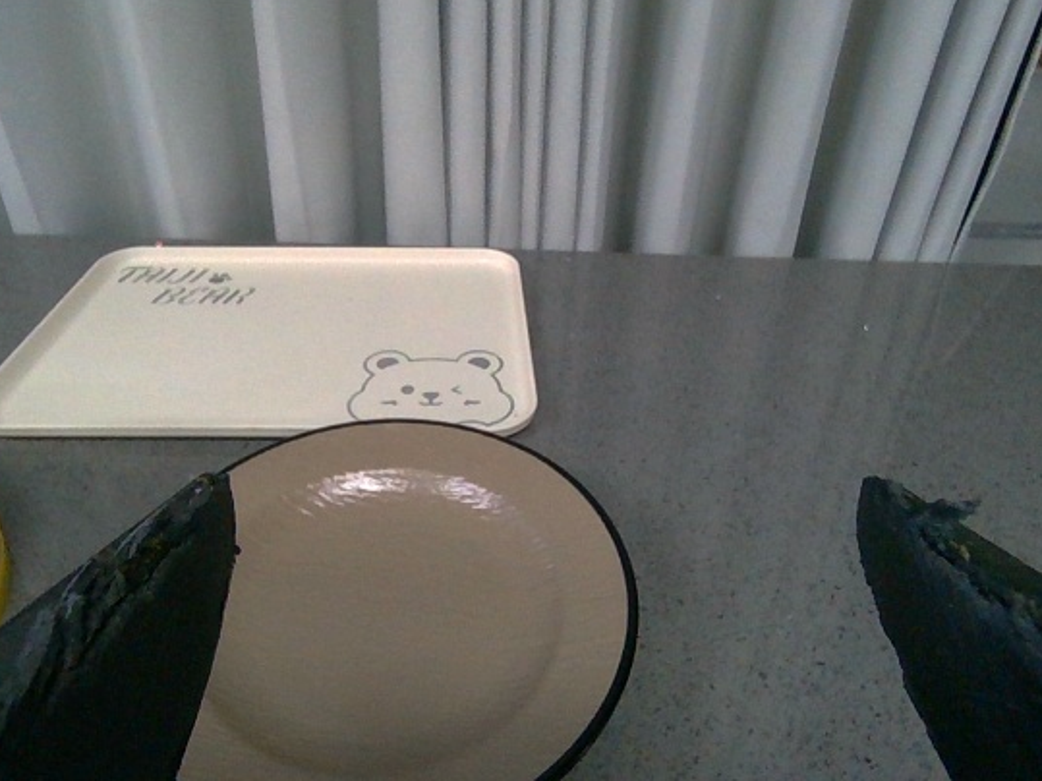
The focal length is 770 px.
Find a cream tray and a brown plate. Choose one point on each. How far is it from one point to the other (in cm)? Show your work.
Cream tray: at (263, 337), depth ≈ 60.1 cm
Brown plate: at (410, 629), depth ≈ 35.3 cm
Gap in the image plane ≈ 18.6 cm
Depth gap = 60.1 − 35.3 = 24.8 cm
Distance = √(gap in the image plane² + depth gap²) = √(18.6² + 24.8²) = 31.0 cm
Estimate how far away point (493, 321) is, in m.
0.624
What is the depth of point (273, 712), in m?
0.317
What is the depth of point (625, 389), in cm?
54.5
